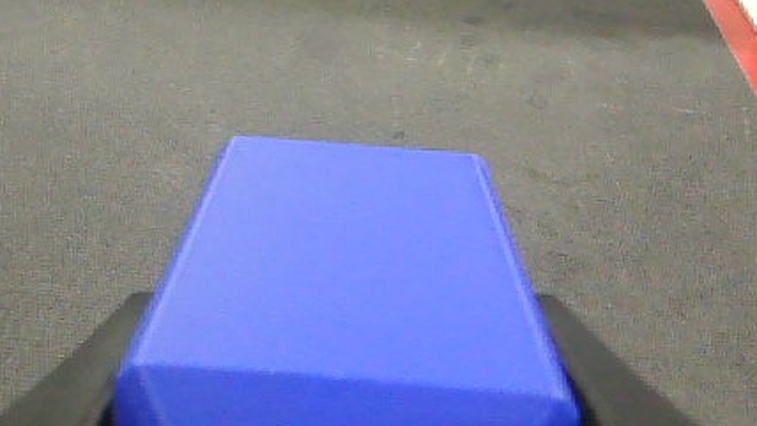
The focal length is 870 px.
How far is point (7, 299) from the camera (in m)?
0.396
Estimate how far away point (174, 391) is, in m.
0.086
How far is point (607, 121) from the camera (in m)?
0.548
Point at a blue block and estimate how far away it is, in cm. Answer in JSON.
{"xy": [344, 393], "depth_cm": 8.5}
